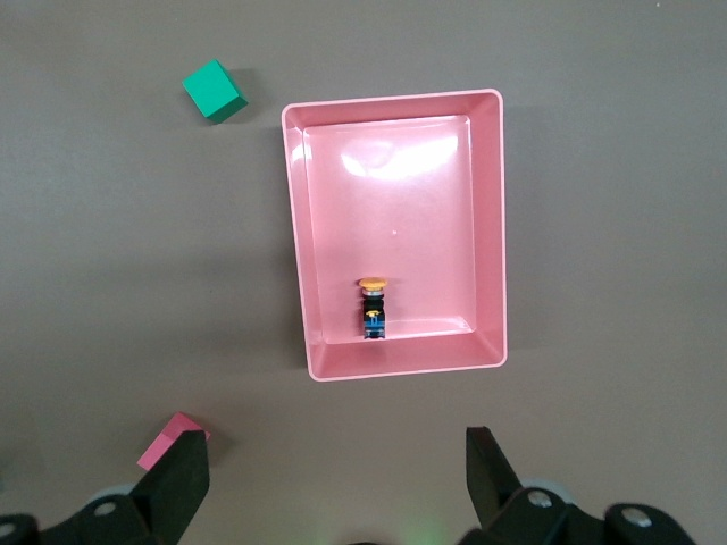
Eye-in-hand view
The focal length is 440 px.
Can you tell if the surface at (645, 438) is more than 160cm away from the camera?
No
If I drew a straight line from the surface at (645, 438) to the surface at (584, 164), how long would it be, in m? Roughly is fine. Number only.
0.43
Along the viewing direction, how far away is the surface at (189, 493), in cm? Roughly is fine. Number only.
13
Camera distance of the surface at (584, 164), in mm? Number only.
585
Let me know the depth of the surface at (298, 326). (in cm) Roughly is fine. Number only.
62
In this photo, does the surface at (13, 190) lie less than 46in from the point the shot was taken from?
Yes
